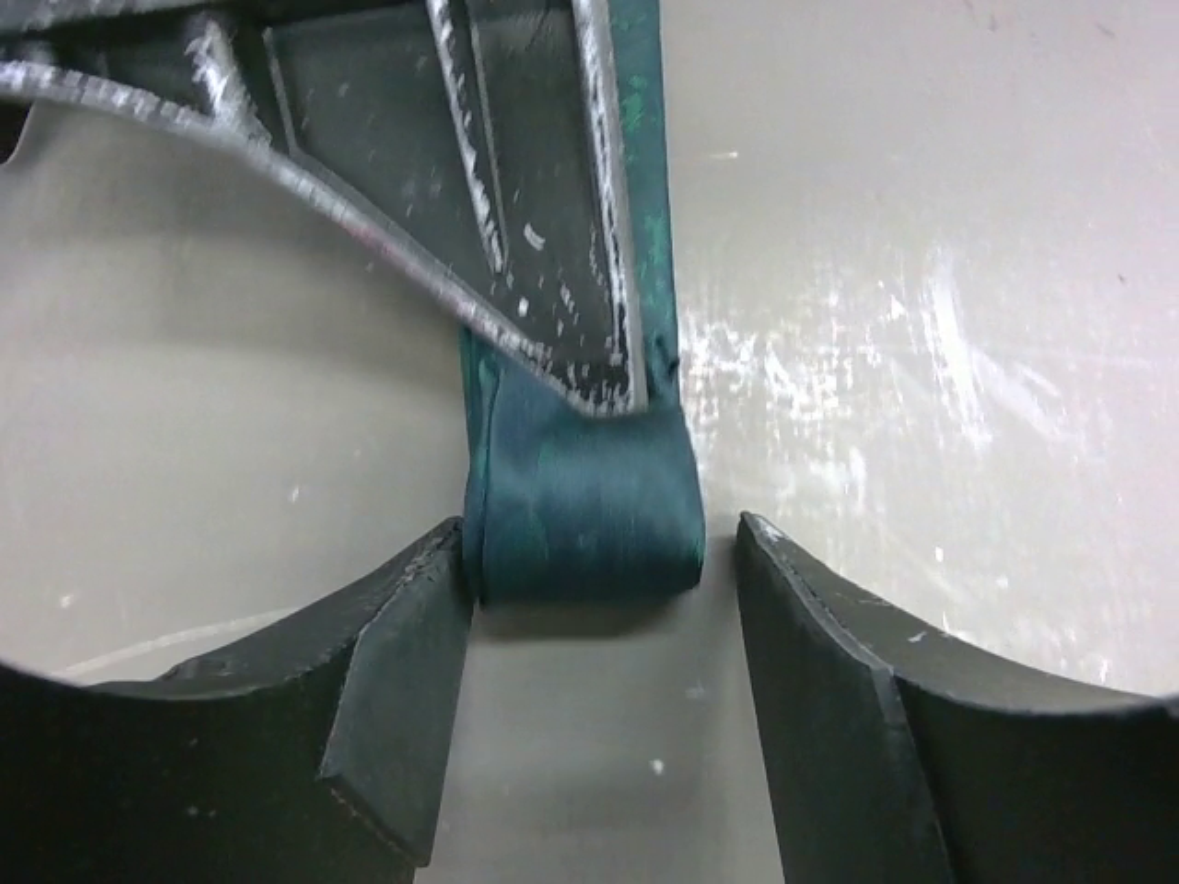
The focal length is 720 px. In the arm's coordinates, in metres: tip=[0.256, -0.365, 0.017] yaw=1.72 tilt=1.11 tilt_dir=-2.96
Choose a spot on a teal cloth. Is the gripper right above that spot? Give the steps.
Teal cloth: pixel (583, 507)
Going straight down, the gripper lands at: (603, 535)
Error right in the image ≈ -0.003 m
Error up in the image ≈ 0.002 m
Image right, in the arm's axes = (cos(yaw), sin(yaw)) = (cos(1.72), sin(1.72)) = (-0.149, 0.989)
Image up, in the arm's axes = (-sin(yaw), cos(yaw)) = (-0.989, -0.149)
Move = error right × image right + error up × image up = -0.003 × (-0.149, 0.989) + 0.002 × (-0.989, -0.149) = (-0.002, -0.003) m
New position = tip + move = (0.256, -0.365) + (-0.002, -0.003) = (0.254, -0.368) m
Length of the move = √((-0.002)² + (-0.003)²) = 0.004 m
Lined up (within 0.02 m)? 0.004 < 0.02, so yes
